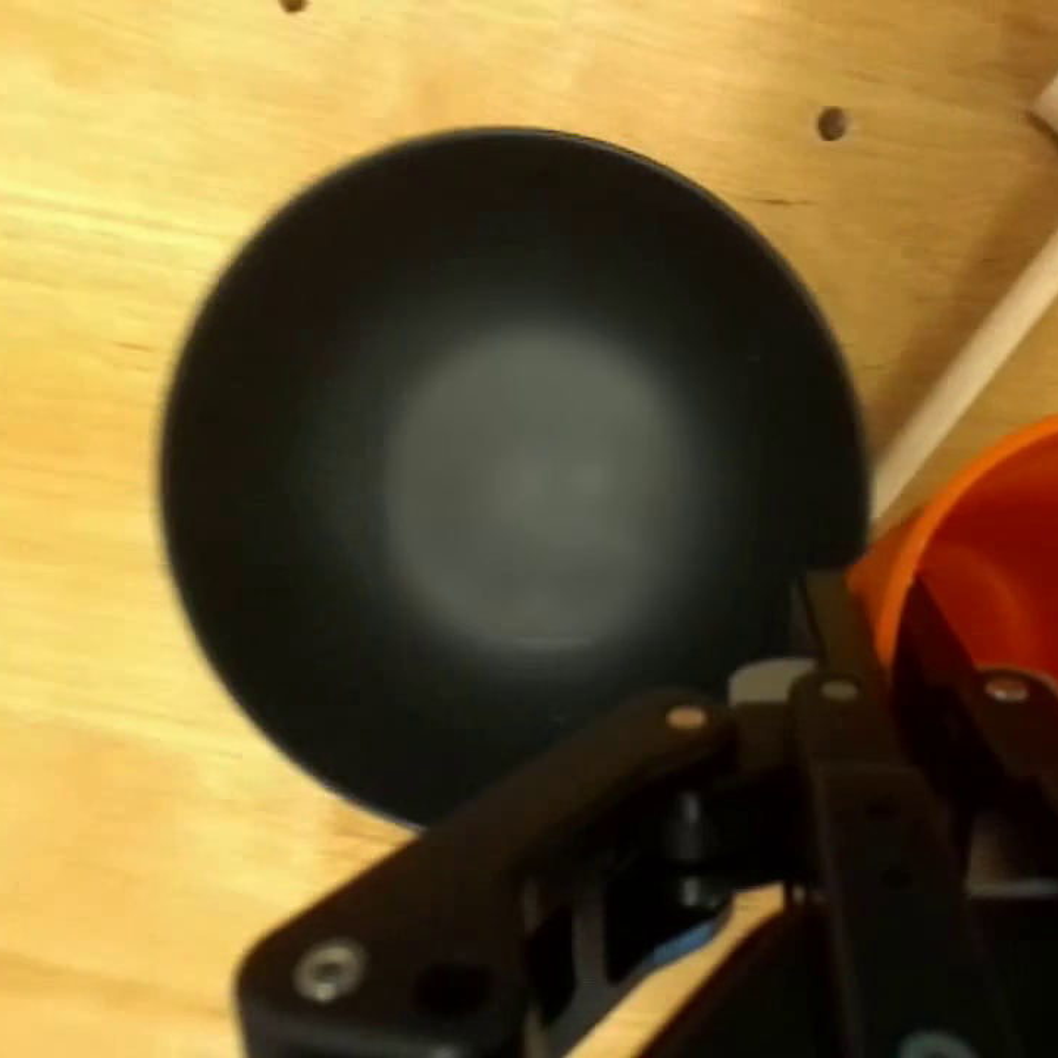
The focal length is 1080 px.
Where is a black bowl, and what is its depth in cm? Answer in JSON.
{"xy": [519, 468], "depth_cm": 32.4}
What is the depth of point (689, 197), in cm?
25.5
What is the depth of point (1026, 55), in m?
0.313
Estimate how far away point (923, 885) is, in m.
0.087
